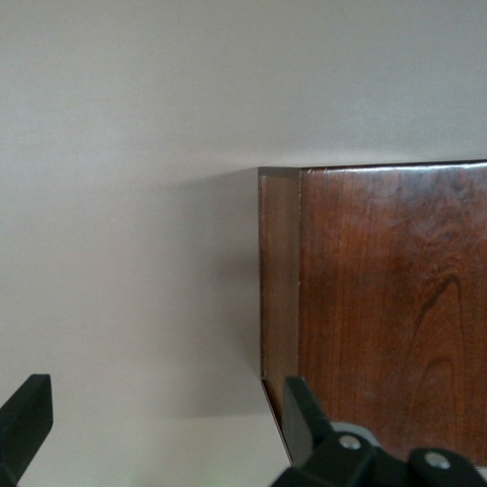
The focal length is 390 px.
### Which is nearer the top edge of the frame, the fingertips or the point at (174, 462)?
the fingertips

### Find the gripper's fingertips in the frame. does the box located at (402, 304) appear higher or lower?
higher

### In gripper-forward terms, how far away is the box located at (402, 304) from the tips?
about 23.6 centimetres

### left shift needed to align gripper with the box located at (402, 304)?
no

